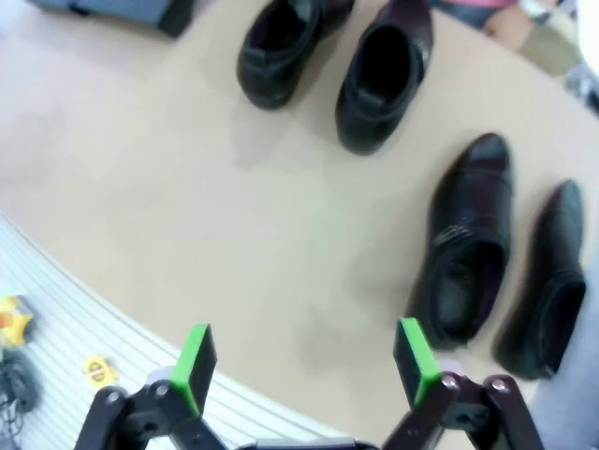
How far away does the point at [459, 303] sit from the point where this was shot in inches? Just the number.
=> 13
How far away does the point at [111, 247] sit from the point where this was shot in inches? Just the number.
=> 16
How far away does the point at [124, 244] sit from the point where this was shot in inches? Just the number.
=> 16
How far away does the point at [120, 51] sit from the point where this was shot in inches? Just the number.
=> 17
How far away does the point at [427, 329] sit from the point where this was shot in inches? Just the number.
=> 12
